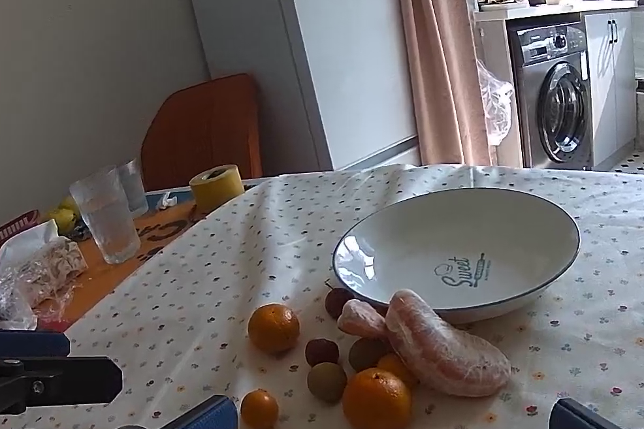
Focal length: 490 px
- To get to the large orange at pixel [378, 401], must the plate at pixel [480, 254] move right or left in the picture?
= left
- Express, in the camera's frame, the shift needed to bring the washing machine at pixel [548, 54] to the location of the peeled segment at pixel [450, 360]: left/right, up/down, forward/back. I need it in inches.
= left by 23.2, down by 37.6, back by 55.8
- Camera-relative depth: does the large orange at pixel [378, 401] move closer or farther to get to the plate at pixel [480, 254]?
= farther
